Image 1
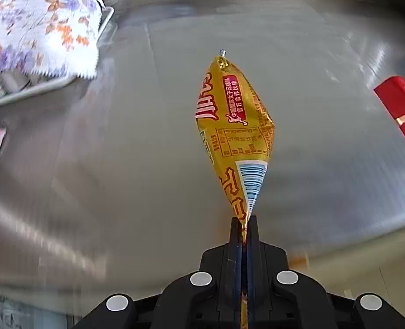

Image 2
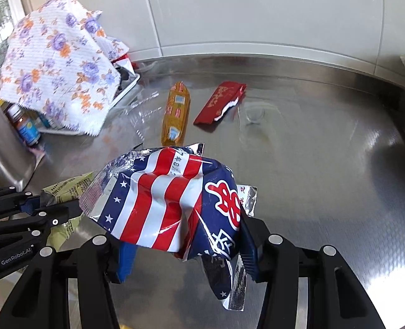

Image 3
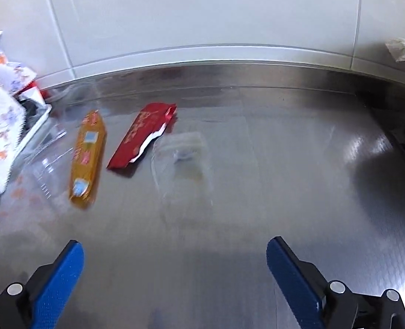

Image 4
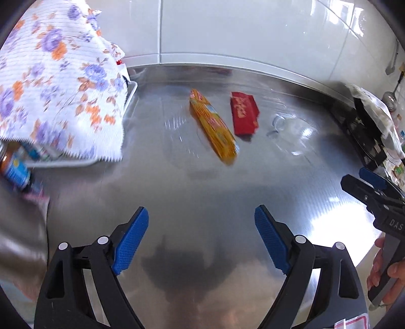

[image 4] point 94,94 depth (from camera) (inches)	6.9
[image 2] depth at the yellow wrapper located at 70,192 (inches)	5.5
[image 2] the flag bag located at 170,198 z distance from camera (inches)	3.3
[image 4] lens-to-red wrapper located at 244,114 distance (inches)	11.1
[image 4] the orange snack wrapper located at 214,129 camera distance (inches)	9.4
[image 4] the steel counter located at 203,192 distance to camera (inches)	7.8
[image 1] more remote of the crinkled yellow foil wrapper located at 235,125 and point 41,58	point 41,58
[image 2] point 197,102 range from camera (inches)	14.3
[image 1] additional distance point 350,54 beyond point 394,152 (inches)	4.1
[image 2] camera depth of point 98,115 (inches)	13.5
